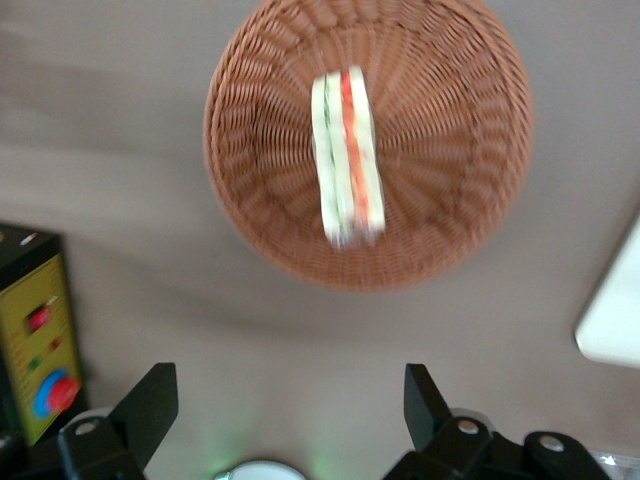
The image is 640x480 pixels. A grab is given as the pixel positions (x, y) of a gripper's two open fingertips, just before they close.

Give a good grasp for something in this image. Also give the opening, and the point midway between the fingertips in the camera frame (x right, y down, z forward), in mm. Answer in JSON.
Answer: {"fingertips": [[297, 180], [399, 160]], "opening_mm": 89, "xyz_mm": [21, -63, 331]}

